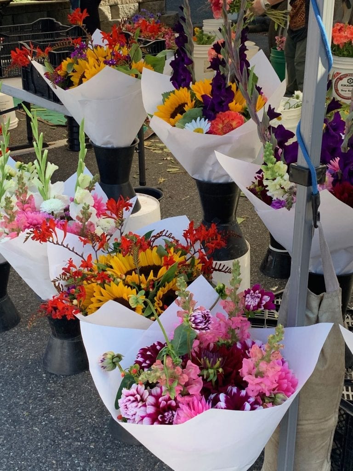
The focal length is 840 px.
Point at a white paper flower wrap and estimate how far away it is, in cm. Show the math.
Location: (206, 144)
Opposite edges: (159, 138), (278, 104)
Size in the image = √((278 - 159)² + (138 - 104)²) = 124 px
Physical size ≈ 32.2 cm
Distance = focal length × physical size / size in the image = 840 × 32.2 / 124 = 218.1 cm
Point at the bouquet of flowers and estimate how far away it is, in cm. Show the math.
Location: (133, 267)
Opposite edges: (42, 306), (224, 243)
Size in the image = √((224 - 42)² + (306 - 243)²) = 193 px
Physical size ≈ 43.7 cm
Distance = focal length × physical size / size in the image = 840 × 43.7 / 193 = 190.2 cm
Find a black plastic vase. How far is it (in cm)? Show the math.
Location: (222, 216)
Opposite edges: (211, 181), (235, 258)
Size in the image = √((235 - 211)² + (258 - 181)²) = 81 px
Physical size ≈ 22.1 cm
Distance = focal length × physical size / size in the image = 840 × 22.1 / 81 = 229.2 cm
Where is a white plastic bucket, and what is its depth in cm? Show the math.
Location: (242, 271)
Opposite edges: (215, 284), (249, 261)
Size in the image = √((249 - 215)² + (284 - 261)²) = 41 px
Physical size ≈ 11.6 cm
Distance = focal length × physical size / size in the image = 840 × 11.6 / 41 = 237.7 cm
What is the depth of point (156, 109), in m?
2.325
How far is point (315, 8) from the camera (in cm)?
153.6
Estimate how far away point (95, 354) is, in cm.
169.4
